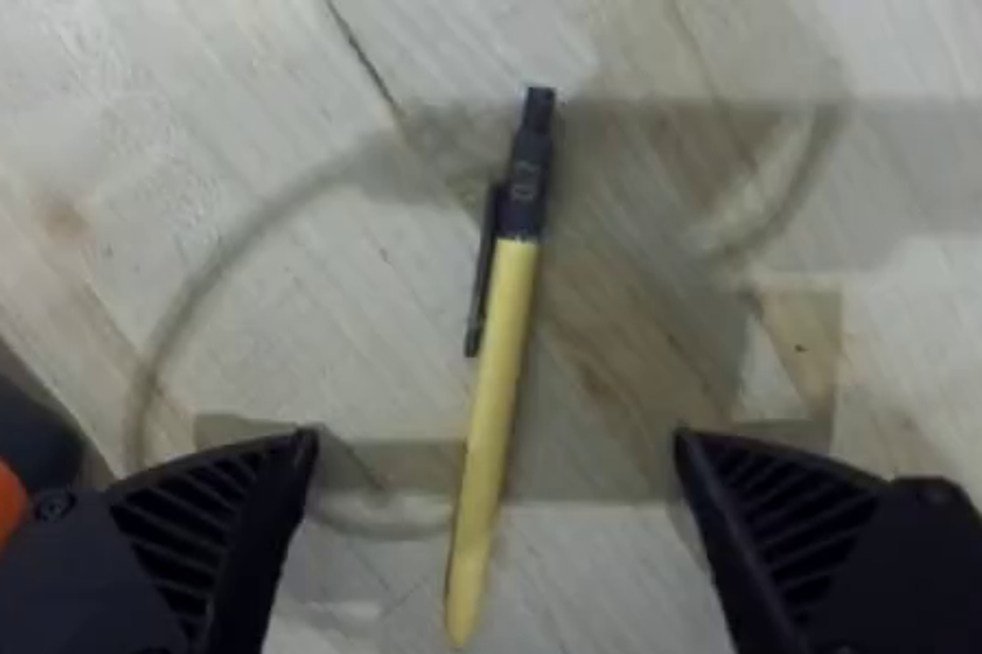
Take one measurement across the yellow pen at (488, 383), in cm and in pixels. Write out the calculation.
Actual span ≈ 14.6 cm
Edges: (449, 638), (535, 89)
Apparent span = sqrt((535 - 449)^2 + (638 - 89)^2) = 556 px
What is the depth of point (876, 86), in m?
0.18
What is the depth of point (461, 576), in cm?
21.5
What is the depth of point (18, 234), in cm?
20.0
